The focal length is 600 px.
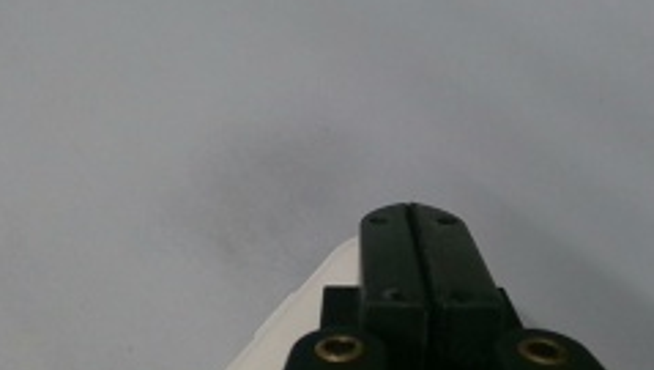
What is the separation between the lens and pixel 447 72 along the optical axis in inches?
8.10

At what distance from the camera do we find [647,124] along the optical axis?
185 mm

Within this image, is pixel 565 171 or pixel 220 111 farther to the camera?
pixel 220 111

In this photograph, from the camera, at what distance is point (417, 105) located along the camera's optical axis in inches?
7.98

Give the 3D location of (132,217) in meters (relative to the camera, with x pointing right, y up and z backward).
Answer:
(-0.067, -0.011, -0.207)

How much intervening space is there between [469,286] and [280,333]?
0.078m

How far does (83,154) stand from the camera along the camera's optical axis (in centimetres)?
22.2

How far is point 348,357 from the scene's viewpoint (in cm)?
6.9

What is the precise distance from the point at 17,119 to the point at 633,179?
0.222 m

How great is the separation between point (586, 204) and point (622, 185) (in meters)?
0.013

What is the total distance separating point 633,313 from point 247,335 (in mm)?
112

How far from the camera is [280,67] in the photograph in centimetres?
22.0

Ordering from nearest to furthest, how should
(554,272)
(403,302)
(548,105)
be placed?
(403,302)
(554,272)
(548,105)

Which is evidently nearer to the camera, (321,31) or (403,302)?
(403,302)

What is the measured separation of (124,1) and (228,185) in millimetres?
101

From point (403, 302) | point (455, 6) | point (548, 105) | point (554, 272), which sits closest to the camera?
point (403, 302)

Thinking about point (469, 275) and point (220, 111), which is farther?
point (220, 111)

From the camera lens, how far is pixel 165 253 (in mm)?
199

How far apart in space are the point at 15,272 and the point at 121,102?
0.071 meters

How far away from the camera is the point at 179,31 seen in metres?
0.237

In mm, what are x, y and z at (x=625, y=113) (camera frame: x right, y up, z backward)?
(96, 23, -188)

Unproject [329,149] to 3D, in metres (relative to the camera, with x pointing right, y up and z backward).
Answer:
(0.001, 0.012, -0.202)

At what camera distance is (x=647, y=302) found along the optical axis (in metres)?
0.164
